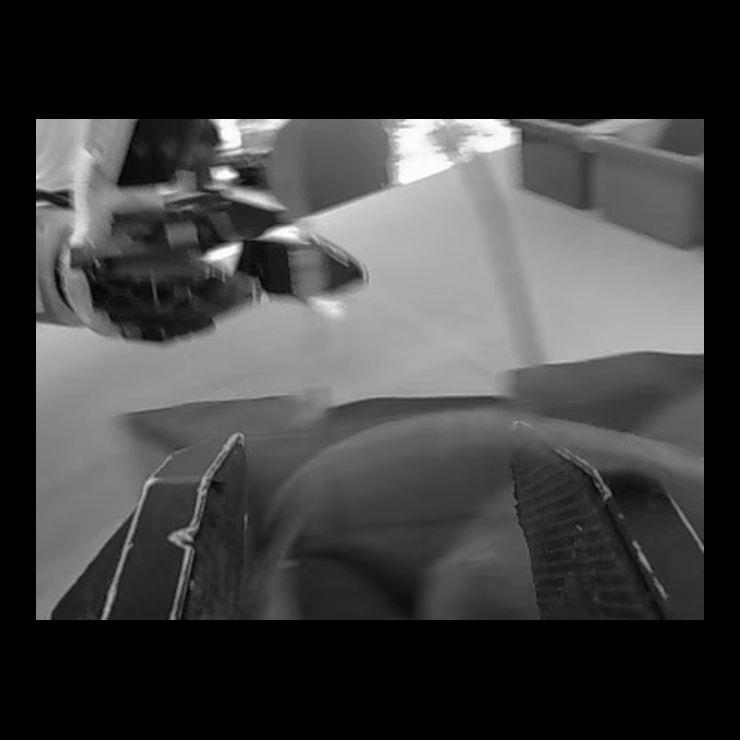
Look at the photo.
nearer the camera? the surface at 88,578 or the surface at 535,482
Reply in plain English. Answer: The surface at 88,578 is closest.
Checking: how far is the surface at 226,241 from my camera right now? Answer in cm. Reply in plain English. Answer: Its depth is about 36.9 centimetres.
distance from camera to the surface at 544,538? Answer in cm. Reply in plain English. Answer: Close to 9.2 centimetres.
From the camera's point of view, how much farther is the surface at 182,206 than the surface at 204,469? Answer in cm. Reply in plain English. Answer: Estimated 27.0 centimetres.
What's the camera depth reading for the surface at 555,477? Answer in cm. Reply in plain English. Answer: It's about 8.9 centimetres away.
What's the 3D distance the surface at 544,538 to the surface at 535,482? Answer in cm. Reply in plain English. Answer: Estimated: 0.7 centimetres.
